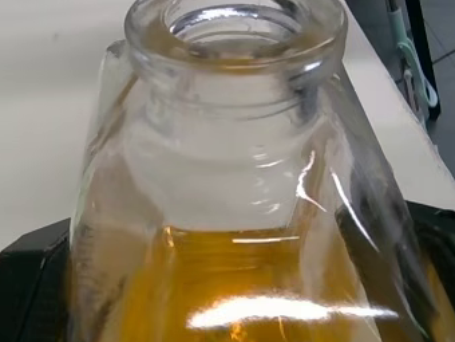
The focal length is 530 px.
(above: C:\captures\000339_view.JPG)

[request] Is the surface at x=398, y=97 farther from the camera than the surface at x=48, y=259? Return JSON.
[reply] {"answer": true}
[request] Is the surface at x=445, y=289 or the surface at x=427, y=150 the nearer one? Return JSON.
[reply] {"answer": "surface at x=445, y=289"}
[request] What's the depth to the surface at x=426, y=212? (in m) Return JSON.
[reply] {"answer_m": 0.083}
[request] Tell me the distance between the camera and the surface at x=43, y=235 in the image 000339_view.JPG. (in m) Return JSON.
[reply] {"answer_m": 0.078}
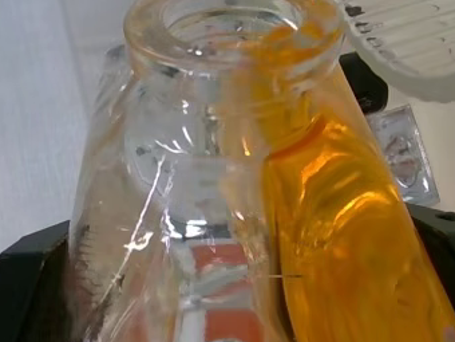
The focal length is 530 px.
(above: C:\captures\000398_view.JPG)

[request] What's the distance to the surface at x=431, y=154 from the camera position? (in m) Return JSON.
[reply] {"answer_m": 0.266}
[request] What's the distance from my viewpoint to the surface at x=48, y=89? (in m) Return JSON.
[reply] {"answer_m": 0.647}
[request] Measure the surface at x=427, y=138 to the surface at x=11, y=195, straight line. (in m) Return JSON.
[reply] {"answer_m": 0.537}
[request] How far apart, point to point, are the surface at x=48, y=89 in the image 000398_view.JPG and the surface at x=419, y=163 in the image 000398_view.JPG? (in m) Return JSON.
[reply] {"answer_m": 0.504}
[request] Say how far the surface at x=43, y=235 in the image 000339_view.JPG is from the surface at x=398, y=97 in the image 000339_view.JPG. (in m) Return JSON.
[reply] {"answer_m": 0.246}
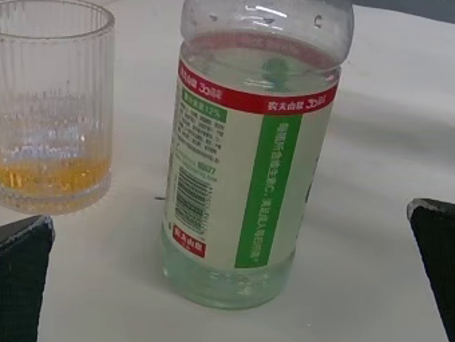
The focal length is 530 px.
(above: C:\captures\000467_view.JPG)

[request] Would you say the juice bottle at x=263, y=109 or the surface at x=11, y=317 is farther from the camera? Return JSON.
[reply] {"answer": "juice bottle at x=263, y=109"}
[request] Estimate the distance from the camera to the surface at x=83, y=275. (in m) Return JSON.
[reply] {"answer_m": 0.236}
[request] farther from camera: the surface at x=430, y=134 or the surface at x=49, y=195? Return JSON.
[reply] {"answer": "surface at x=430, y=134"}
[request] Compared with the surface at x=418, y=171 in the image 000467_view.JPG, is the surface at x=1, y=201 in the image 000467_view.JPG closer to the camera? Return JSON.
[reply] {"answer": true}
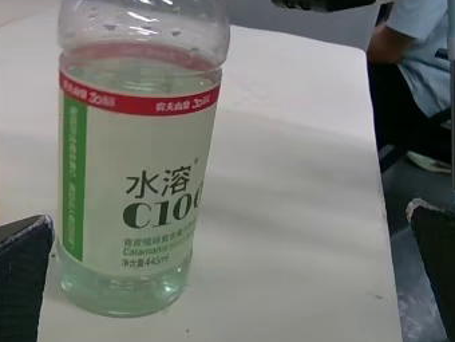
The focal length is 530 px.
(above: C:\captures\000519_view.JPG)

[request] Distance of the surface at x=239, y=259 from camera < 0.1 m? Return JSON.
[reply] {"answer": false}
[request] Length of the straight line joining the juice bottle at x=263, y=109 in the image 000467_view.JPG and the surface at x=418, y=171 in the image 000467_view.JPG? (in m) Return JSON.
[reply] {"answer_m": 0.202}
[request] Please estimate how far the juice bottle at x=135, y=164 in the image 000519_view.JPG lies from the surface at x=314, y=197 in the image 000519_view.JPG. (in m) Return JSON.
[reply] {"answer_m": 0.175}
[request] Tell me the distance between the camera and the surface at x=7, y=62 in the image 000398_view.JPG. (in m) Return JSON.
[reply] {"answer_m": 0.642}
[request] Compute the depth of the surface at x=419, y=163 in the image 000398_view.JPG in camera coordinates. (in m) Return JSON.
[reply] {"answer_m": 0.270}
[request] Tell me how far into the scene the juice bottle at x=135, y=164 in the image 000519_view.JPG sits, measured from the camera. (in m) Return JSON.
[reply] {"answer_m": 0.193}
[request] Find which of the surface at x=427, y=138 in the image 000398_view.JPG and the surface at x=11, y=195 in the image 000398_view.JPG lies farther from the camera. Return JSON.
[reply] {"answer": "surface at x=11, y=195 in the image 000398_view.JPG"}
